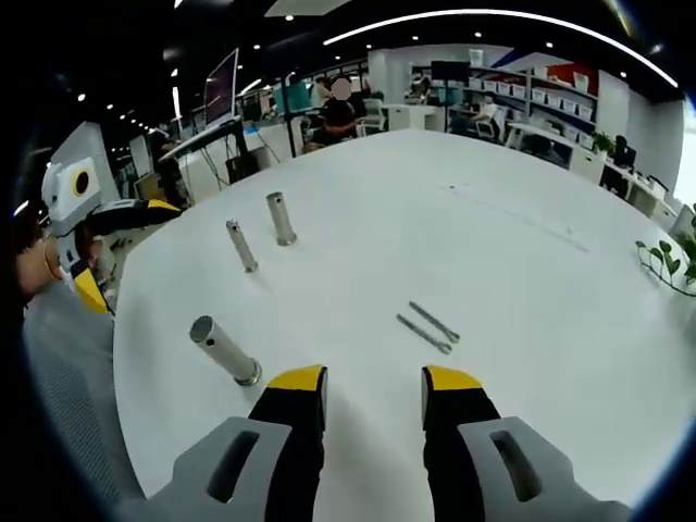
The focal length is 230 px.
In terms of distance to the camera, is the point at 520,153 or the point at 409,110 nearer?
the point at 520,153

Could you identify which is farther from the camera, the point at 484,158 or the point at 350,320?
the point at 484,158

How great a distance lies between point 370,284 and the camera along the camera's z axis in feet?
0.706

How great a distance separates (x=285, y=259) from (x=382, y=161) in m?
0.373

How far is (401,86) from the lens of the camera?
13.174 feet

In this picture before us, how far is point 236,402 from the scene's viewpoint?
0.131 meters

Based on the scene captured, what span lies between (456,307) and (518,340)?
64mm

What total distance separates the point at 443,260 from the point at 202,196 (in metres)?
2.067

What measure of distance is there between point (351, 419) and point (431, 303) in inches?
4.50

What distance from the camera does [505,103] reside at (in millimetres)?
3227

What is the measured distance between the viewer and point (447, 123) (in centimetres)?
317.5

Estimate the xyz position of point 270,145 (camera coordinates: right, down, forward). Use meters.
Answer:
(-0.836, -1.092, 1.767)

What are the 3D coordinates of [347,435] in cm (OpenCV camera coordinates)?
(-1.0, 10.7, 11.7)

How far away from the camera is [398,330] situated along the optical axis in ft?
0.575

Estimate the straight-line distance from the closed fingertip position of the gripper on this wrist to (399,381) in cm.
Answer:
3.3

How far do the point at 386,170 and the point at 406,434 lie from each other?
1.498 ft

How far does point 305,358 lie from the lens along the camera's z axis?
0.161m

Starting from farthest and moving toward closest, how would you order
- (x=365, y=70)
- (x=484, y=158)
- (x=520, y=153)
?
(x=365, y=70) > (x=520, y=153) > (x=484, y=158)

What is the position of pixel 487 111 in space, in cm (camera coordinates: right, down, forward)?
(228.8, -282.4, 306.2)

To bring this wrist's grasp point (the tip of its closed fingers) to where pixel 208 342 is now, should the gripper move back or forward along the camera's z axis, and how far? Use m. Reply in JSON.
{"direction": "back", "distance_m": 0.020}

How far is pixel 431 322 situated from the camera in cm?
17.7

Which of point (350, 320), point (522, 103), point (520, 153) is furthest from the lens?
point (522, 103)

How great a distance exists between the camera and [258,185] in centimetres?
47.0

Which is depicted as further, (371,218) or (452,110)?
(452,110)

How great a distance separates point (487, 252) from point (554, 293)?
0.301 feet

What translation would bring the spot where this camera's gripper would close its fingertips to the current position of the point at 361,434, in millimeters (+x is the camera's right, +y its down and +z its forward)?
(-5, 44, -8)

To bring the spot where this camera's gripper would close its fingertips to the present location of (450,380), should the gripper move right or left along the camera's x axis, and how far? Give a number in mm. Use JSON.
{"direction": "right", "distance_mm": 31}
